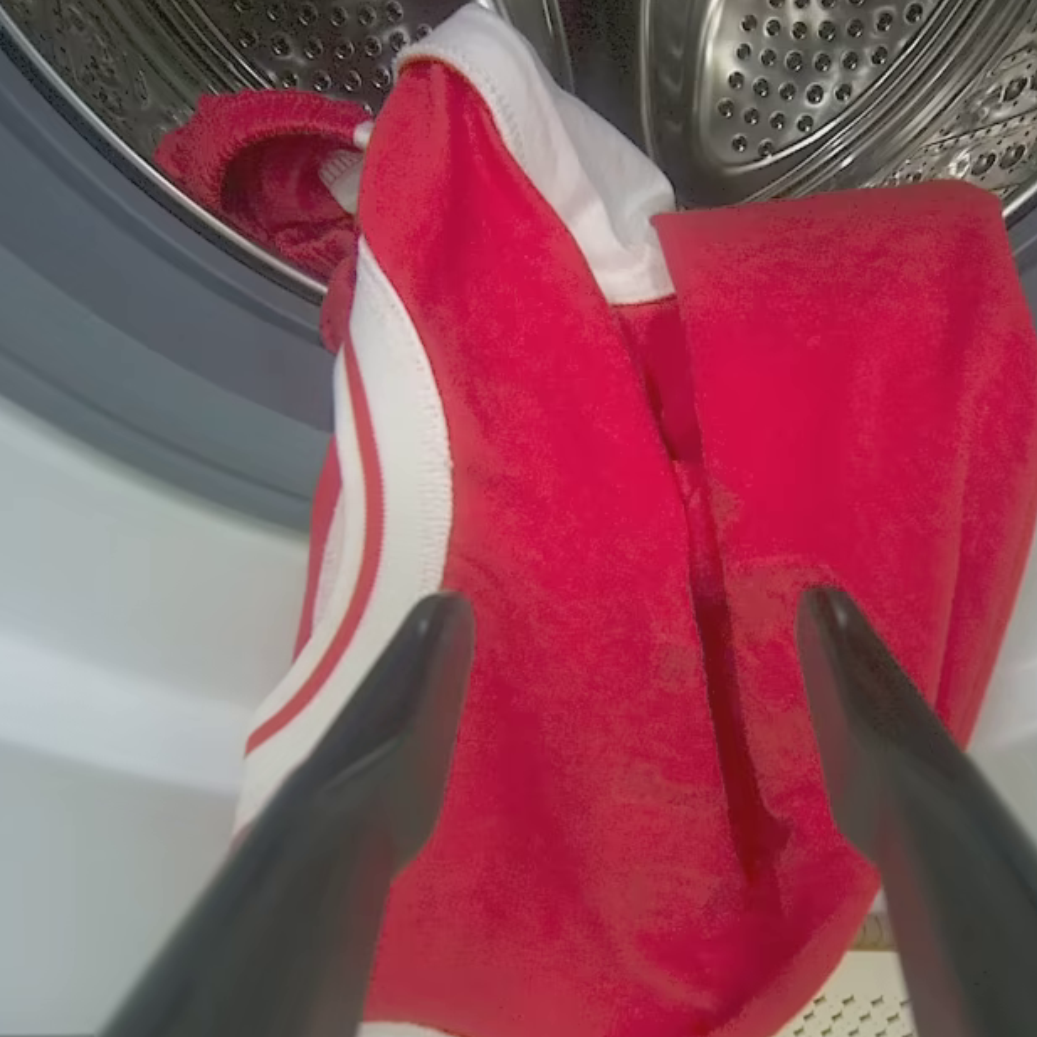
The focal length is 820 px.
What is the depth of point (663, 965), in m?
0.203
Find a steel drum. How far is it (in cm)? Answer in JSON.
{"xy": [834, 27], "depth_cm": 42.6}
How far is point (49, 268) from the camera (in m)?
0.156
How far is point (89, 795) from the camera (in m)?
0.214
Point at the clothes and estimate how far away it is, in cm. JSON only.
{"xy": [632, 565], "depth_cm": 17.6}
